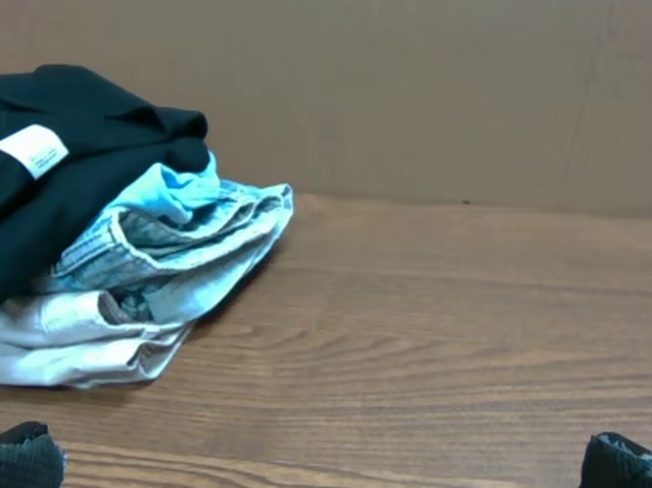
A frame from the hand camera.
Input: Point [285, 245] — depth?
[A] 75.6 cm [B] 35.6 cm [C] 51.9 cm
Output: [C]
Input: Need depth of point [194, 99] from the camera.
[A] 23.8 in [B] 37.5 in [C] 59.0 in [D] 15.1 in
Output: [A]
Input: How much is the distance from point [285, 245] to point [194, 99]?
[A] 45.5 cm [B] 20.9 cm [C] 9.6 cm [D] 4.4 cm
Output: [B]
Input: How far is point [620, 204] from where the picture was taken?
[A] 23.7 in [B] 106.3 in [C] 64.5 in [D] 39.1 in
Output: [A]
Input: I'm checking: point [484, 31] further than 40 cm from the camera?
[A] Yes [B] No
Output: [A]
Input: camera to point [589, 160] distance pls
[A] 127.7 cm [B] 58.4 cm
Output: [B]
